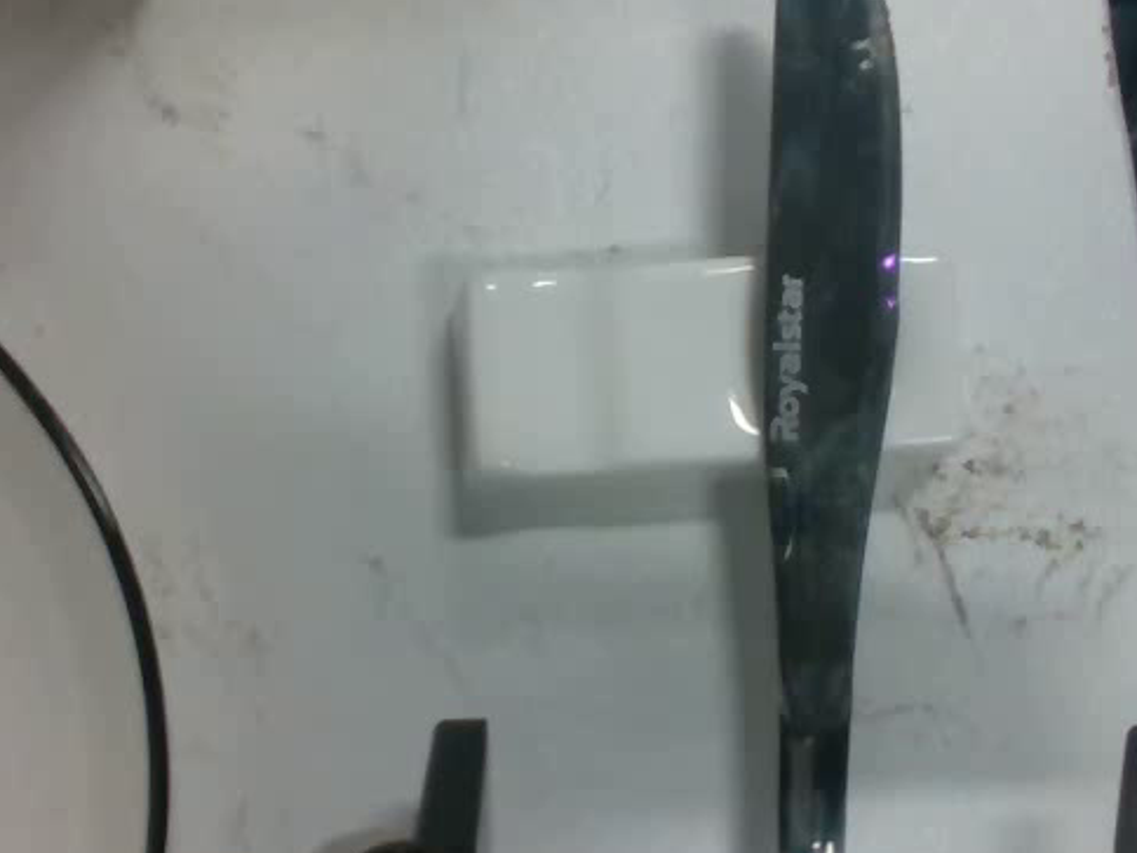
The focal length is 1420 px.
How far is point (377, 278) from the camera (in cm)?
21.9
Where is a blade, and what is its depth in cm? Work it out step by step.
Pixel: (835, 125)
Edges: (766, 462), (876, 465)
Span in pixels = sqrt((876 - 766)^2 + (465 - 462)^2) = 110 px
True span ≈ 1.5 cm
Depth = focal length * true span / span in pixels = 1420 * 1.5 / 110 = 19.4 cm
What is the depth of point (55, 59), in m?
0.221
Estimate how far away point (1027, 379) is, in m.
0.222
